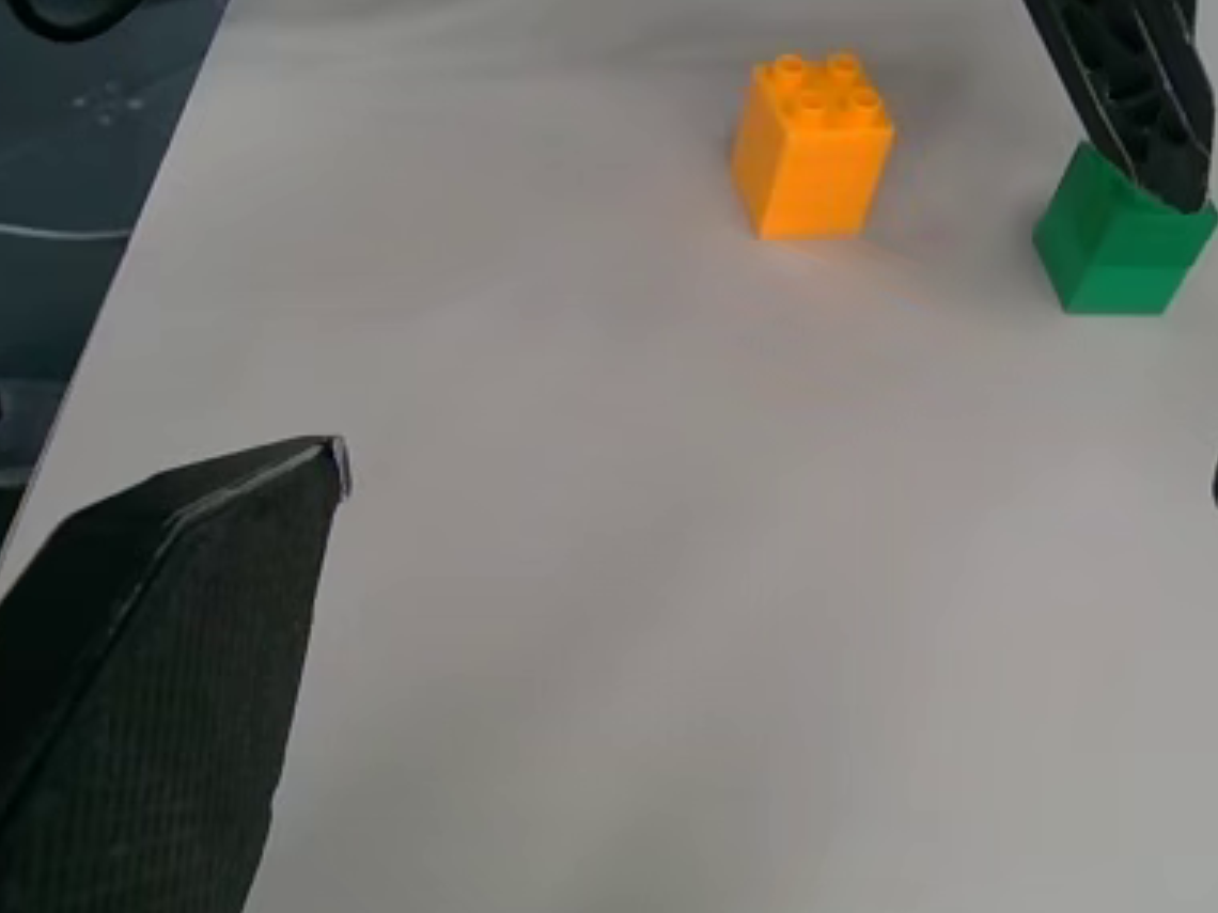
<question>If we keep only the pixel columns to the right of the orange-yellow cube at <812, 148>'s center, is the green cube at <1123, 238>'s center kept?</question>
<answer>yes</answer>
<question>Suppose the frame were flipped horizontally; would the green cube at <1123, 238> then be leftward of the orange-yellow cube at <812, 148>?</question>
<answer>yes</answer>
